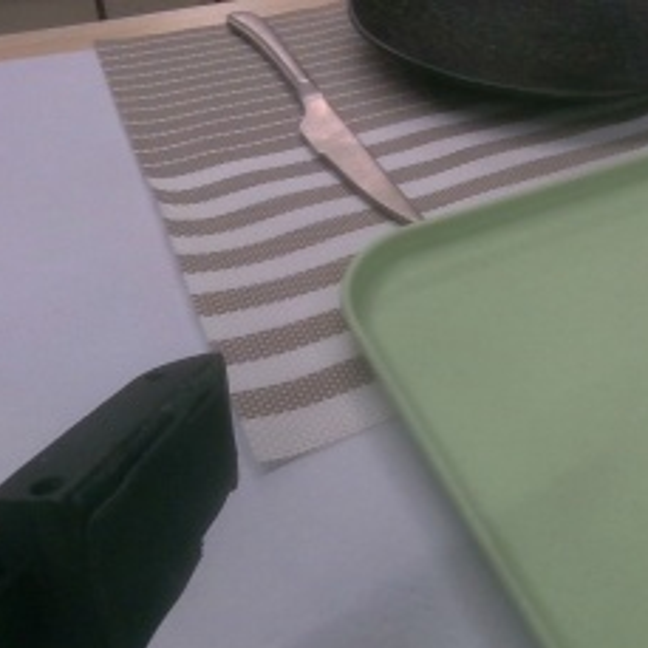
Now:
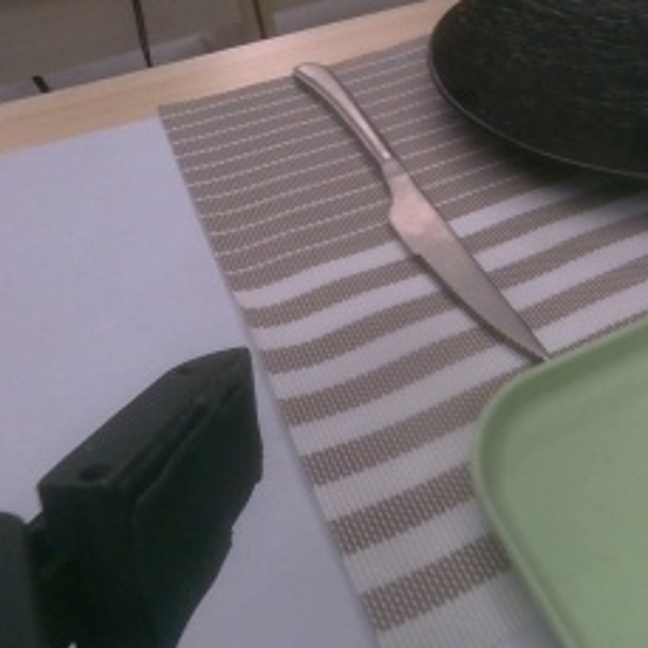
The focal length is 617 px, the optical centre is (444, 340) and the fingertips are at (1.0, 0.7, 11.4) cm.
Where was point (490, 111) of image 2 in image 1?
[402, 45]
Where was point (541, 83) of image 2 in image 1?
[453, 32]
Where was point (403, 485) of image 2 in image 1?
[286, 320]
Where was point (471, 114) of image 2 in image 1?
[382, 44]
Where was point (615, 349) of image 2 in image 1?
[489, 219]
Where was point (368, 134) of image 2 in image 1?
[288, 65]
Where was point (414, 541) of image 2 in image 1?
[289, 360]
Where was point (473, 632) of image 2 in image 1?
[332, 425]
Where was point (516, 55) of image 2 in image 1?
[433, 10]
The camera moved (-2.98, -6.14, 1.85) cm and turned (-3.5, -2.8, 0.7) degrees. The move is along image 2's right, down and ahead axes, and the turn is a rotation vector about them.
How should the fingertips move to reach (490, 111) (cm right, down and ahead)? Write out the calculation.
Same point in image 1: (402, 45)
Lens distortion: small
Corrected for the turn = (402, 45) rotated by (3.5, 2.8, -0.7) degrees = (427, -2)
Disparity in y = -2 - 111 = -113 px
Pixels from centre = -2 - 340 = -342 px
Depth = (focal length * move down - pixels from centre * move ahead) / disparity = (617 * (-6.14) - (-342) * 1.85) / (-113) = (-3788.38 - (-632.7)) / (-113) = -3155.68 / (-113) = 27.9 cm
Right of the camera = (x - centre x) * depth / focal length = (490 - 444) * 27.9 / 617 = 2.1 cm
Down from the camera = (y - centre y) * depth / focal length = (111 - 340) * 27.9 / 617 = -10.4 cm
Offset = (right, down, depth) - fingertips = (2.1, -10.4, 27.9) - (1.0, 0.7, 11.4) = (1.1, -11.1, 16.5) cm
Is that point where the fingertips would close? no
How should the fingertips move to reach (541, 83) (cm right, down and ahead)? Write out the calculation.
Same point in image 1: (453, 32)
Lens distortion: small
Corrected for the turn = (453, 32) rotated by (3.5, 2.8, -0.7) degrees = (480, -18)
Disparity in y = -18 - 83 = -101 px
Pixels from centre = -18 - 340 = -358 px
Depth = (focal length * move down - pixels from centre * move ahead) / disparity = (617 * (-6.14) - (-358) * 1.85) / (-101) = (-3788.38 - (-662.3)) / (-101) = -3126.08 / (-101) = 31.0 cm
Right of the camera = (x - centre x) * depth / focal length = (541 - 444) * 31.0 / 617 = 4.9 cm
Down from the camera = (y - centre y) * depth / focal length = (83 - 340) * 31.0 / 617 = -12.9 cm
Offset = (right, down, depth) - fingertips = (4.9, -12.9, 31.0) - (1.0, 0.7, 11.4) = (3.9, -13.6, 19.6) cm
Is that point where the fingertips would close? no
